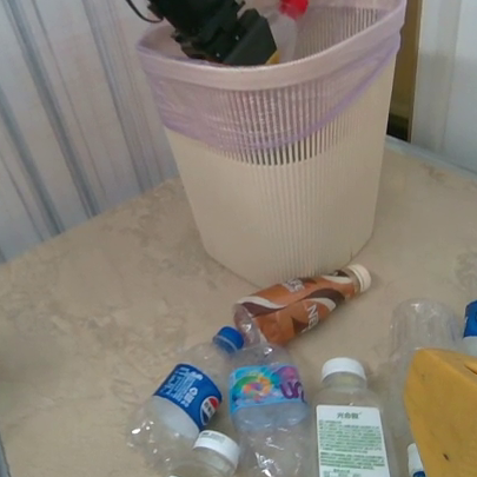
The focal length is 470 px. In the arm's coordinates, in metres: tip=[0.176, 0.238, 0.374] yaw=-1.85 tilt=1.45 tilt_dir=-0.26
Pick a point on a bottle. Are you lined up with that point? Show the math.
Bottle: at (165, 428)
Going straight down, the gripper lands: below the picture
Offset right in the picture ≈ -0.081 m
Offset up in the picture ≈ 0.173 m
Picture right, in the arm's axes = (cos(yaw), sin(yaw)) = (cos(-1.85), sin(-1.85)) = (-0.276, -0.961)
Picture up, in the arm's axes = (-sin(yaw), cos(yaw)) = (0.961, -0.276)
Move = offset right × picture right + offset up × picture up = -0.081 × (-0.276, -0.961) + 0.173 × (0.961, -0.276) = (0.189, 0.030) m
Goal = tip + move = (0.176, 0.238) + (0.189, 0.030) = (0.365, 0.268) m
Length of the move = √(0.189² + 0.030²) = 0.191 m
Lined up (within 0.02 m)? 0.191 ≥ 0.02, so no
